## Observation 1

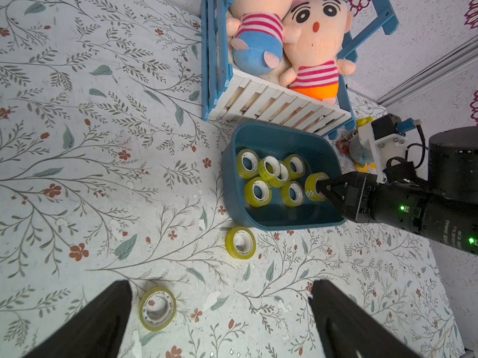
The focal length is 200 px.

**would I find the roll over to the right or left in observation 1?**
left

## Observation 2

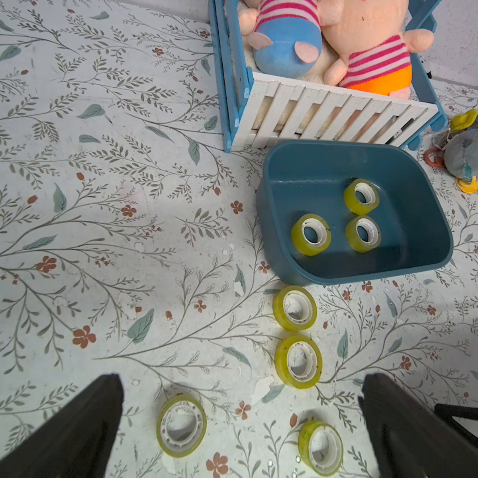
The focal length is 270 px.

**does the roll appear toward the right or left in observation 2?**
right

